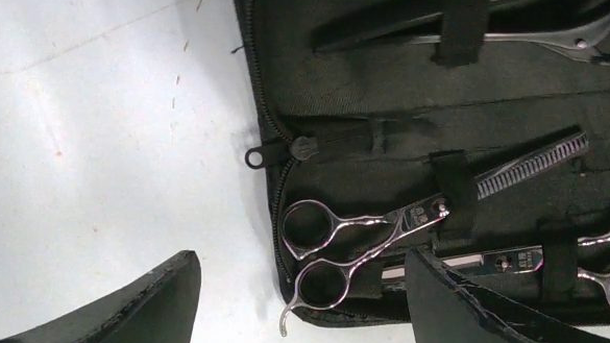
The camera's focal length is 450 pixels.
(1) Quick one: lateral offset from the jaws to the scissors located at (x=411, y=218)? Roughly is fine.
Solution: right by 5cm
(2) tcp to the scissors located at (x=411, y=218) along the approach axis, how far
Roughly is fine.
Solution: about 5cm
